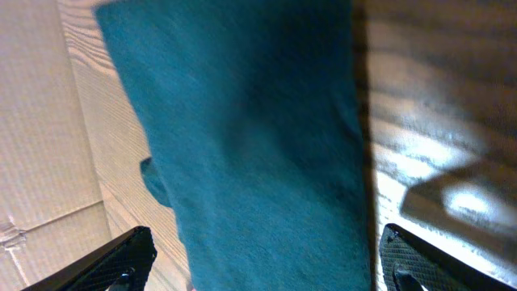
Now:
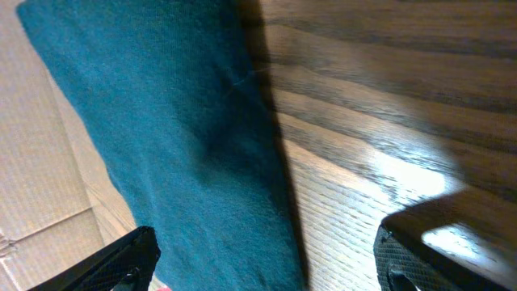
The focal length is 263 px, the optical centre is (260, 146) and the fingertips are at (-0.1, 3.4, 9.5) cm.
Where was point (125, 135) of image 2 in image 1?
[192, 148]
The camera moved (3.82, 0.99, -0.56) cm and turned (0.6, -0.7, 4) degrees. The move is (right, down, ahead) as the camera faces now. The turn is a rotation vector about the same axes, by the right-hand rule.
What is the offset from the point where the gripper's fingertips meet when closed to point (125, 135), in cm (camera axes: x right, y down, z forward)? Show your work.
Same point in image 1: (192, 148)
Lens distortion: small
Corrected for the turn = (192, 148) rotated by (-0.6, 0.7, -4) degrees = (196, 155)
Shift in x = 196 - 125 = 71 px
Pixels from centre = 196 - 260 = -64 px
Depth = (focal length * move right - pixels from centre * move ahead) / shift = (263 * 3.82 - (-64) * (-0.56)) / 71 = (1004.66 - 35.84) / 71 = 968.82 / 71 = 13.6 cm
Right of the camera = (x - centre x) * depth / focal length = (125 - 260) * 13.6 / 263 = -7.0 cm
Down from the camera = (y - centre y) * depth / focal length = (135 - 146) * 13.6 / 263 = -0.6 cm
From the fingertips = (right, down, depth) - fingertips = (-7.0, -0.6, 13.6) - (-0.1, 3.4, 9.5) = (-6.9, -4.0, 4.1) cm
Would the fingertips close on that exact spot? no
